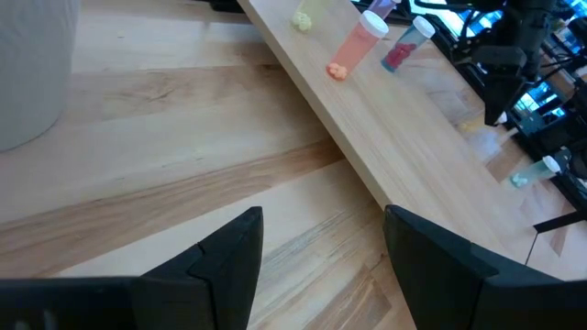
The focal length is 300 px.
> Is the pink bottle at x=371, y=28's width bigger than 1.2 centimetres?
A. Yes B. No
A. Yes
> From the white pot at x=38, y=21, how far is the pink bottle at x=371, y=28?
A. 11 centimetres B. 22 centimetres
B. 22 centimetres
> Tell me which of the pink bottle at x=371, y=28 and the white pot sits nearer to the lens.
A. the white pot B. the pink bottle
A. the white pot
